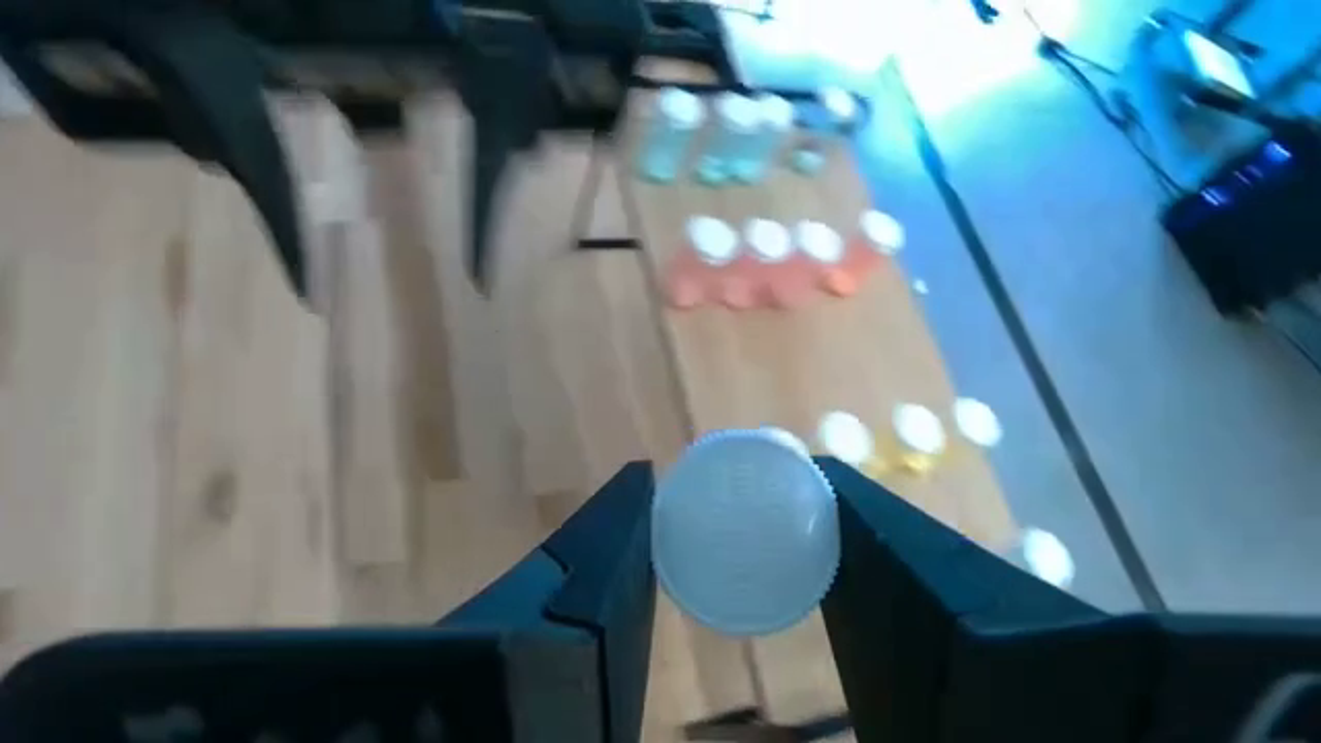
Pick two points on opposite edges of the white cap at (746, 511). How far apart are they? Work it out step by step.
Physical span ≈ 2.7 cm
Edges: (746, 430), (746, 634)
Span in the image = 634 - 430 = 204 px
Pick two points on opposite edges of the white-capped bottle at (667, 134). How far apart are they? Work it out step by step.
Physical span ≈ 6.3 cm
Edges: (647, 178), (687, 92)
Span in the image = √((687 - 647)² + (178 - 92)²) = 95 px
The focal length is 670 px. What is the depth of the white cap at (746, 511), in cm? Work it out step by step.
Distance from the camera = focal length · physical span / span in the image = 670 · 2.7 / 204 = 8.9 cm
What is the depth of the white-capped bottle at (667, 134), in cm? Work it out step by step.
Distance from the camera = focal length · physical span / span in the image = 670 · 6.3 / 95 = 44.4 cm
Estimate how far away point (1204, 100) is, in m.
2.881
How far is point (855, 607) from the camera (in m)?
0.080
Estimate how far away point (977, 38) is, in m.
2.710
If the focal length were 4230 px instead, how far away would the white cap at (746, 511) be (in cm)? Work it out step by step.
Distance from the camera = focal length · physical span / span in the image = 4230 · 2.7 / 204 = 56.0 cm
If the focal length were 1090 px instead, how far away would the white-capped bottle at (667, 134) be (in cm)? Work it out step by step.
Distance from the camera = focal length · physical span / span in the image = 1090 · 6.3 / 95 = 72.3 cm
